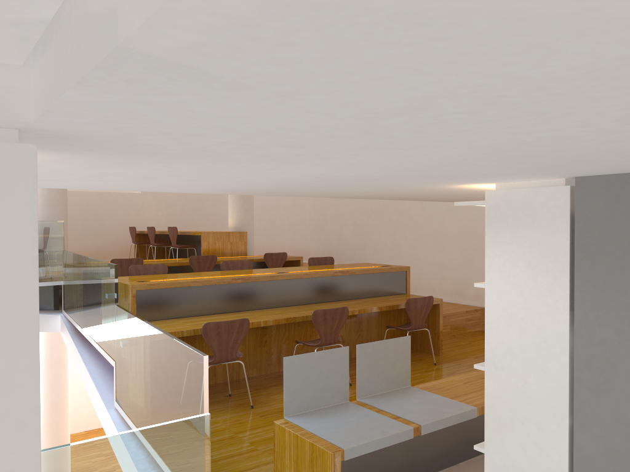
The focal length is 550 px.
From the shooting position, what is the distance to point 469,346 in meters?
6.20

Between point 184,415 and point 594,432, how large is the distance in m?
1.95

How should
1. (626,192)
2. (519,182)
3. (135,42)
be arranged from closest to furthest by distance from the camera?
(135,42)
(626,192)
(519,182)

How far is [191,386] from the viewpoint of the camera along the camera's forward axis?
9.05 ft

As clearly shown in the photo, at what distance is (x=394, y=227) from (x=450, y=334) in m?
2.26

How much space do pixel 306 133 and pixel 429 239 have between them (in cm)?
711

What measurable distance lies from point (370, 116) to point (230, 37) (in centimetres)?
37

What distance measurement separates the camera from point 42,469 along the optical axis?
2174 millimetres

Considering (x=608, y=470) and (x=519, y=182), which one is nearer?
(x=608, y=470)

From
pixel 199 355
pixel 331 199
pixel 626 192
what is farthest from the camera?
pixel 331 199

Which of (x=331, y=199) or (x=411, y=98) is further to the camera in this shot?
(x=331, y=199)

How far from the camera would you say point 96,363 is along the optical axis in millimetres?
5335

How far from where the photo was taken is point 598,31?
46cm

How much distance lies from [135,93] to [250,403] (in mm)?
3888

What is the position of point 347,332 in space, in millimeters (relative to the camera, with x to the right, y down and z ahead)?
(335, 1000, 5665)

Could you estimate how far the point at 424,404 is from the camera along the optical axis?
3187mm

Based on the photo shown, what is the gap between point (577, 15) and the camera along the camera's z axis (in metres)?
0.42

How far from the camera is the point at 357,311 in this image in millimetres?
5100

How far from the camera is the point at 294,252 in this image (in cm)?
1070

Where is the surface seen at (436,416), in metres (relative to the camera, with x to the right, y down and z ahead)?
(0.66, 0.99, 2.97)

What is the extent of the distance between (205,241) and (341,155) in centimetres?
713

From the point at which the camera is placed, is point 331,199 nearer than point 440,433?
No

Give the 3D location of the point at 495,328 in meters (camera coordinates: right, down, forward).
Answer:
(0.70, 0.36, 2.11)
